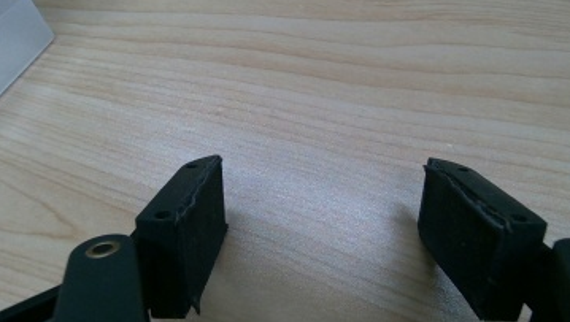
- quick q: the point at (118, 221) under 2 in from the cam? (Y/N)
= N
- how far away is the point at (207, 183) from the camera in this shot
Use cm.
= 7.9
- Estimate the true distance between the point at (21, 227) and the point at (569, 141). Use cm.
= 18.5
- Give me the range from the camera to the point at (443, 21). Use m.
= 0.153
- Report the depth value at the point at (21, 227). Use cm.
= 10.8
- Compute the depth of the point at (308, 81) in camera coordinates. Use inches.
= 5.3
